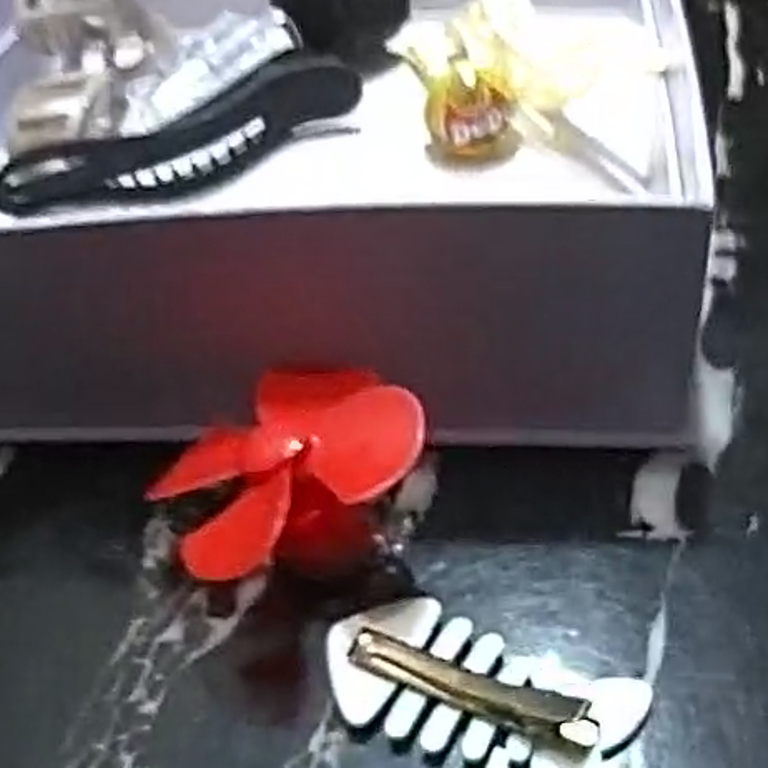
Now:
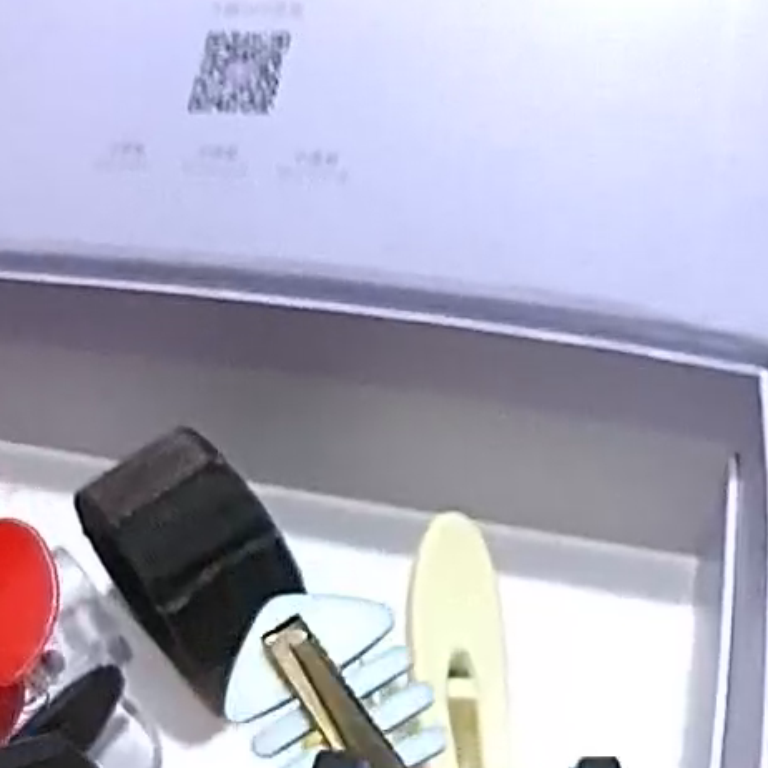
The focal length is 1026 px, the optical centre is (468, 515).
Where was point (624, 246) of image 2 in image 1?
out of view
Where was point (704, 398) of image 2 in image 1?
out of view
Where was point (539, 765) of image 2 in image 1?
[556, 74]
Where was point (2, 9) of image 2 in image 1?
out of view
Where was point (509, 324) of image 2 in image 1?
out of view
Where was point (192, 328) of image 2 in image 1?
out of view
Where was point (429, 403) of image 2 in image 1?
out of view
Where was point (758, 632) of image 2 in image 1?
out of view
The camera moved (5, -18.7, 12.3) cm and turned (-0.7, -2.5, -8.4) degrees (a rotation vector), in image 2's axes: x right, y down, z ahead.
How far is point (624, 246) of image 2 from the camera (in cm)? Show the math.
In image 1: out of view, so can't triangulate
Depth by eye ≈ 17.7 cm
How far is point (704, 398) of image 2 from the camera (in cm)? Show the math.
In image 1: out of view, so can't triangulate
Depth by eye ≈ 18.1 cm
